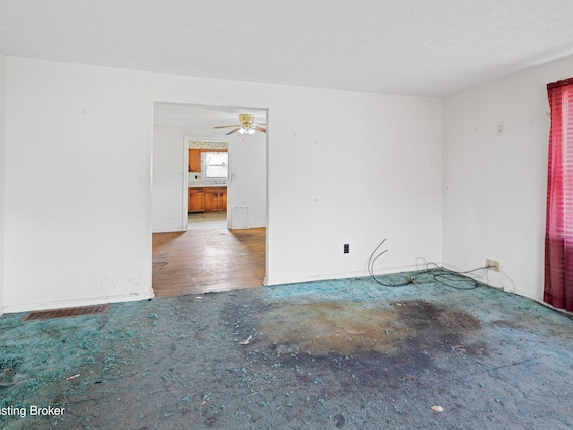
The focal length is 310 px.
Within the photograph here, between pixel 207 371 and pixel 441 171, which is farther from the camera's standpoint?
pixel 441 171

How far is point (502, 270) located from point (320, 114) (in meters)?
2.63

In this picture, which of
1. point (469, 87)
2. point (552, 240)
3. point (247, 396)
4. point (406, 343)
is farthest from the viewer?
point (469, 87)

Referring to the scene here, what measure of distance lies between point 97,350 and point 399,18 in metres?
3.02

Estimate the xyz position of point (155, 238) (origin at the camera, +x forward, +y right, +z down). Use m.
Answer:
(6.07, -2.58, 0.46)

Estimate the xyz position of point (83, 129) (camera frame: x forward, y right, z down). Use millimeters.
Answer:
(2830, -1889, -794)

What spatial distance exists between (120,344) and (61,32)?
2.29m

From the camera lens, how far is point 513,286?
338cm

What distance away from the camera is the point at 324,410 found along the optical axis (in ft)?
5.29

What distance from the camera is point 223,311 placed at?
2824mm

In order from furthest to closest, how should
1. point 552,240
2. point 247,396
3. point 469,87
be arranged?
point 469,87 > point 552,240 > point 247,396

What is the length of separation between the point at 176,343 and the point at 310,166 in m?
2.31

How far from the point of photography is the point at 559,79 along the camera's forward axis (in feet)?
9.42

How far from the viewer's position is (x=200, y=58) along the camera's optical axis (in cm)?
270

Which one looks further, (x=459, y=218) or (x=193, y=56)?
(x=459, y=218)

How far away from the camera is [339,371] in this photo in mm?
1950

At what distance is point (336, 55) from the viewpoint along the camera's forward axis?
2.68 m

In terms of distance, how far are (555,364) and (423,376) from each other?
0.91m

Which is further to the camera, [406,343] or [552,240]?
[552,240]

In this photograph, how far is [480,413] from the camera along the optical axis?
5.31 feet

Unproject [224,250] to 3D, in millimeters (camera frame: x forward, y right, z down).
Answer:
(5207, -1052, 591)

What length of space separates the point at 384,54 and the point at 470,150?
6.06ft

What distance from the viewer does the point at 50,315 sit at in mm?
2649
